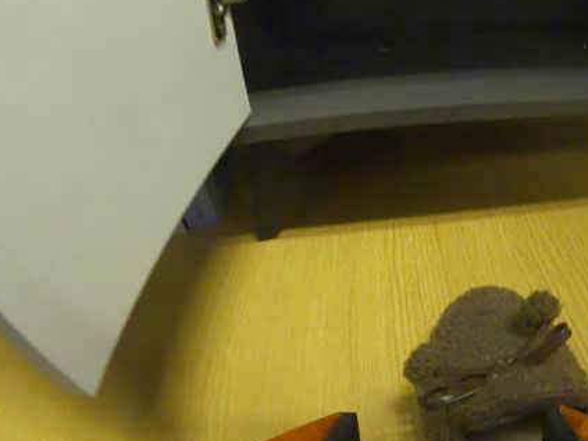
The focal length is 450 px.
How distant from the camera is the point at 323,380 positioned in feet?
0.919

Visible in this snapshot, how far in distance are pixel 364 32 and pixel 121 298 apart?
466mm

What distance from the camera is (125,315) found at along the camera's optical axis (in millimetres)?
183

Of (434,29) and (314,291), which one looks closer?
(314,291)

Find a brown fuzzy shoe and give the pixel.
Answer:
[491,373]

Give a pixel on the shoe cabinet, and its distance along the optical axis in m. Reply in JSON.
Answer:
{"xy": [478, 93], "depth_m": 0.303}

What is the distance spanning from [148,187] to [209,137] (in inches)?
3.09

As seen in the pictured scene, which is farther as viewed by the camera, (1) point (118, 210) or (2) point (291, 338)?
(2) point (291, 338)

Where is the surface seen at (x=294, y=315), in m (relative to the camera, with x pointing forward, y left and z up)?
(0.338, 0.003, -0.082)

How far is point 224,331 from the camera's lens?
0.342m

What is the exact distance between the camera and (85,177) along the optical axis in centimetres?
16.6

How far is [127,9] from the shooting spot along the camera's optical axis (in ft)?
0.587

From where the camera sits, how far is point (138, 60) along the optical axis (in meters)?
0.195

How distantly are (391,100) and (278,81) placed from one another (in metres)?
0.135

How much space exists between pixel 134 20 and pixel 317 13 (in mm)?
380

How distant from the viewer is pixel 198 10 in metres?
0.247

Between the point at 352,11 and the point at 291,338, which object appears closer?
the point at 291,338

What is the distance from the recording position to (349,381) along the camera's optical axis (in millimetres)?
274

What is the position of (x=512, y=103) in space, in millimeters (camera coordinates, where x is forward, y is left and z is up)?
(283, -154, 98)
